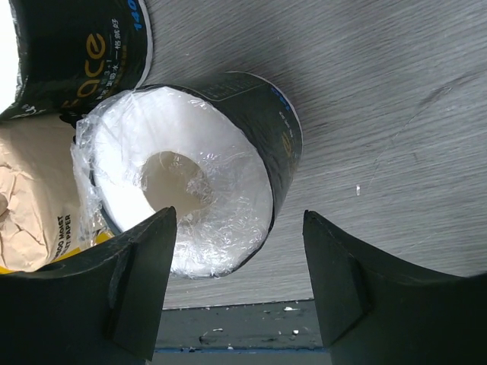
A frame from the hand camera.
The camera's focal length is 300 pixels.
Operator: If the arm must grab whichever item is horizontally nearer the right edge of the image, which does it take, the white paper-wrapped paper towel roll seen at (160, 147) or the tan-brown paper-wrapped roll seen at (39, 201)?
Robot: the white paper-wrapped paper towel roll
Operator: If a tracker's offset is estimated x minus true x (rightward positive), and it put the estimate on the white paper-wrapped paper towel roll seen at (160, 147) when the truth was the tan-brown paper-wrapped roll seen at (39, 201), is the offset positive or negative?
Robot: positive
